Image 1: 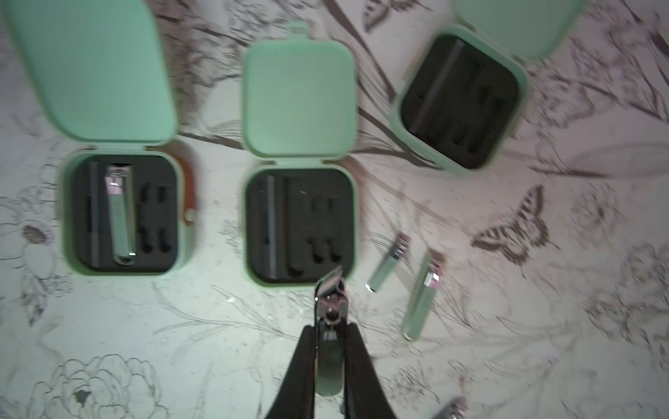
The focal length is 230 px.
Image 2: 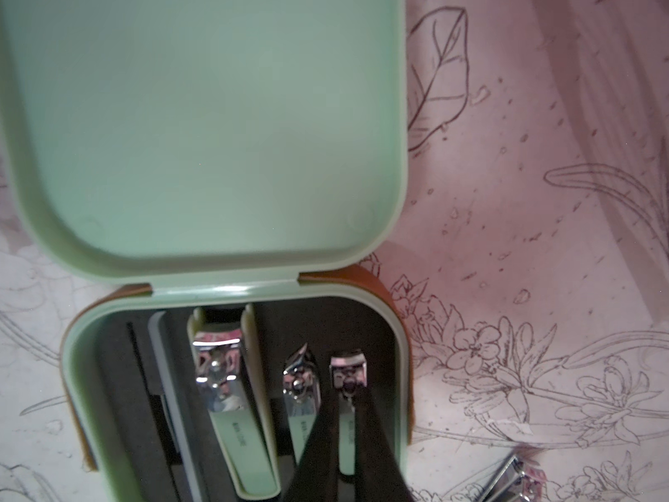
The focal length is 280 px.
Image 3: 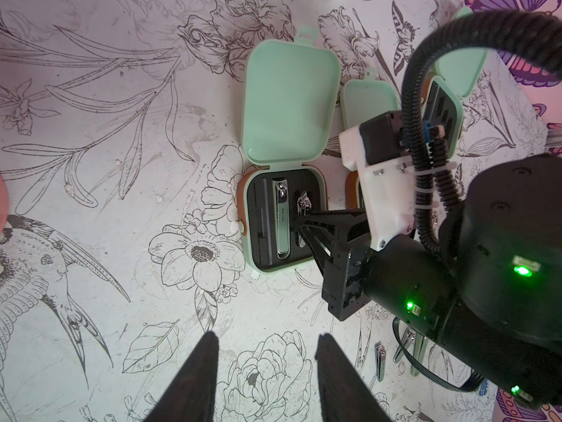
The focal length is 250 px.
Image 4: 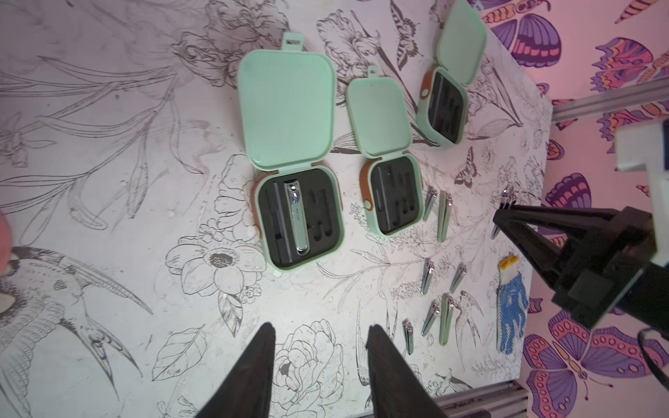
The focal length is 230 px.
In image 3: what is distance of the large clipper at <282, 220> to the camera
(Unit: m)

It's about 0.286 m away.

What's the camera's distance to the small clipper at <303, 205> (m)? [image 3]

About 0.302 m from the camera.

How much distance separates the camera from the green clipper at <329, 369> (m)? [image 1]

Its depth is about 0.086 m.

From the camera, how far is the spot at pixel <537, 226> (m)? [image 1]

0.240 m.

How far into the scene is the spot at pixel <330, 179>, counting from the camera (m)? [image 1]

0.217 m from the camera.

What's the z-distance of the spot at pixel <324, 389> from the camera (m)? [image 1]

0.088 m.

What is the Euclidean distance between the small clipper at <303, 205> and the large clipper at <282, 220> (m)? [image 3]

The distance is about 0.034 m.

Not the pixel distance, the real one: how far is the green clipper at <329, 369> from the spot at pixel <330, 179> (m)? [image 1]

Around 0.152 m.

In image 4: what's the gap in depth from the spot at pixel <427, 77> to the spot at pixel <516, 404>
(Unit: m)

The spot at pixel <516, 404> sits 0.187 m further back.

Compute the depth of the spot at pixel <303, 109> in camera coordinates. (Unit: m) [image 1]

Depth: 0.225 m.

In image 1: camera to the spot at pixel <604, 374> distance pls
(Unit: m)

Maybe 0.247 m.

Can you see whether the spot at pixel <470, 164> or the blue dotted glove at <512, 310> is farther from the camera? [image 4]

Probably the blue dotted glove at <512, 310>.

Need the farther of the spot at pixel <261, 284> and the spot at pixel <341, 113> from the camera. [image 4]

The spot at pixel <341, 113> lies farther out.

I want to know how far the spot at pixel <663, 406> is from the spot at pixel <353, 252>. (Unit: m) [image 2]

My estimate is 0.162 m.

